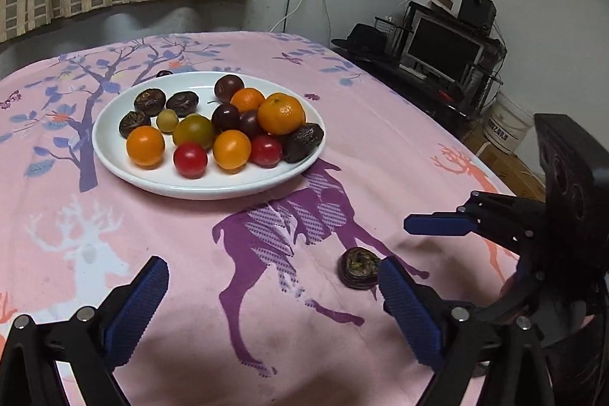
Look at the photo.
If the robot picked up the orange mandarin and carried it over to the loose fruit at x=358, y=267, would it move up or down in the image?
Down
Moving the orange mandarin toward the white oval plate at x=140, y=179: up or down, as seen in the picture?
Down
Compared with 1.8 cm, is the orange mandarin wider? Reply YES or NO.
YES
Across the image, toward the white oval plate at x=140, y=179, which way does the orange mandarin need to go? Left or right?
Left
Pick the white oval plate at x=140, y=179 as your reference: is the loose fruit at x=358, y=267 to the left or to the right in the frame?
Right
